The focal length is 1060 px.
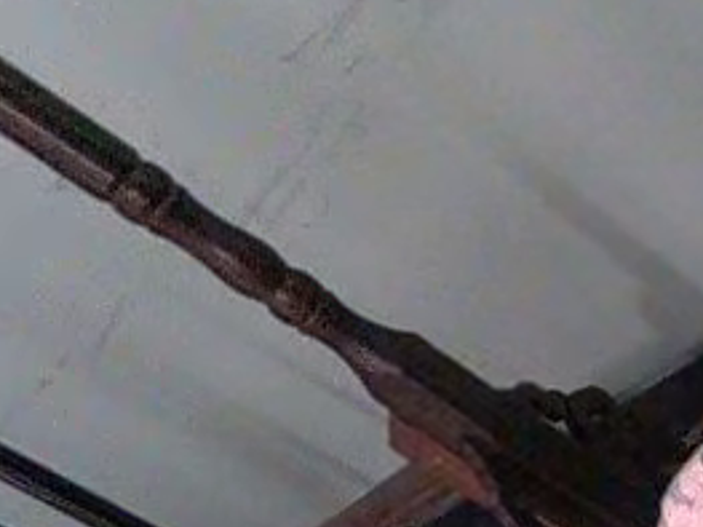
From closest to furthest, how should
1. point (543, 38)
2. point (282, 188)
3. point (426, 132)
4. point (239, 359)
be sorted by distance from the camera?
1. point (543, 38)
2. point (426, 132)
3. point (282, 188)
4. point (239, 359)

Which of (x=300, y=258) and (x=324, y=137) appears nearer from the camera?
(x=324, y=137)

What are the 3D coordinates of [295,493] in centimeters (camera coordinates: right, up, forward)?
(-2.7, -11.4, 53.0)

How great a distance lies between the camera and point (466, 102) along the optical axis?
0.350 metres

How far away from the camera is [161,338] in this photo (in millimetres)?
470

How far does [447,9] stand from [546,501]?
15.6 cm

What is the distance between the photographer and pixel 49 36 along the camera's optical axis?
0.373 m

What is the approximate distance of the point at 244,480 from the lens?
532mm

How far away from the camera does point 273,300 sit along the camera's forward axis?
24.7 centimetres

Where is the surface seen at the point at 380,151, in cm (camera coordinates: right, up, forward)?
(1.1, 3.9, 37.1)

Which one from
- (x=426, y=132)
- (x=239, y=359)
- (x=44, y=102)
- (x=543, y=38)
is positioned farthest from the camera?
(x=239, y=359)

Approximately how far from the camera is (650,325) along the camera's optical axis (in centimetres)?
39.7

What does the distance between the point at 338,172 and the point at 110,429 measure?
210 millimetres

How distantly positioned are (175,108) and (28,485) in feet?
0.463

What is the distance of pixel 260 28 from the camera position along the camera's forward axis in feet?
1.147

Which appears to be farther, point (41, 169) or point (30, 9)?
point (41, 169)

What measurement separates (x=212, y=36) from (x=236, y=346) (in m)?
0.152

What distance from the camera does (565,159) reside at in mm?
355

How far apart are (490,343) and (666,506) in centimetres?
29.1

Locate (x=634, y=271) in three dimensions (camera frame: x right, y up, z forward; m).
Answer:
(0.105, -0.003, 0.381)

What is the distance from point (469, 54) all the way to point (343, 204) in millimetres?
83

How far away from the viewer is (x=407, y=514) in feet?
0.951

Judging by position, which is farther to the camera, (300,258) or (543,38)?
(300,258)
